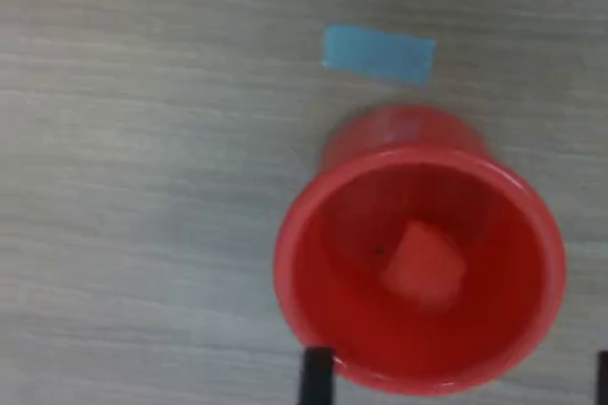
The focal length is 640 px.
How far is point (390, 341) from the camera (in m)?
0.24
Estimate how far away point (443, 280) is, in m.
0.27
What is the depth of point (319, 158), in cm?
27.6
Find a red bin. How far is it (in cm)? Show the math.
Position in the image: (420, 346)
Edges: (319, 170), (517, 363)
Size in pixels = sqrt((517 - 319)^2 + (363 - 170)^2) = 277 px
Real size: about 9.4 cm
Distance from the camera = focal length * real size / size in pixels = 640 * 9.4 / 277 = 21.7 cm
